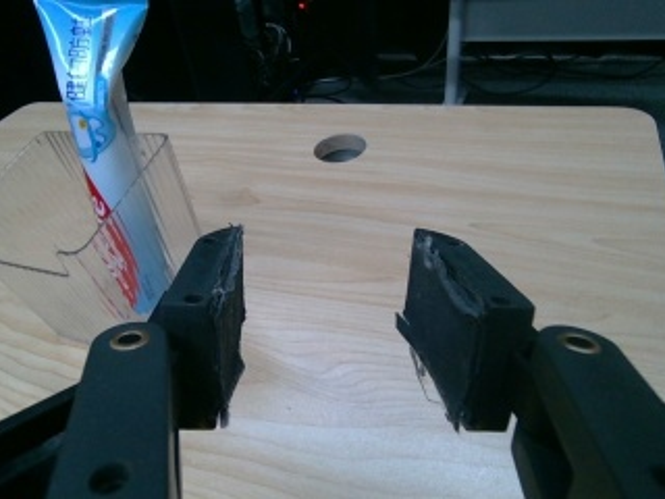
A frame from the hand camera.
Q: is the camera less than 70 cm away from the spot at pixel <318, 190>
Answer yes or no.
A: yes
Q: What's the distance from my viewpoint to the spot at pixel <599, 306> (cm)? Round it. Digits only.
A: 27
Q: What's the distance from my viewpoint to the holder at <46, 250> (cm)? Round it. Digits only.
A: 29
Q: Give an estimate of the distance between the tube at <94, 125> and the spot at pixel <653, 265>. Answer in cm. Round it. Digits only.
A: 33
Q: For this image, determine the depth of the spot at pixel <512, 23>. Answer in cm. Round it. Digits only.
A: 144
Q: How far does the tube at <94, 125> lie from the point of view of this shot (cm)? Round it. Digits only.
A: 21
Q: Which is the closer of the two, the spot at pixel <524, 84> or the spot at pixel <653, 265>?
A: spot at pixel <653, 265>
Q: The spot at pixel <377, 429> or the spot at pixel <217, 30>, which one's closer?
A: spot at pixel <377, 429>
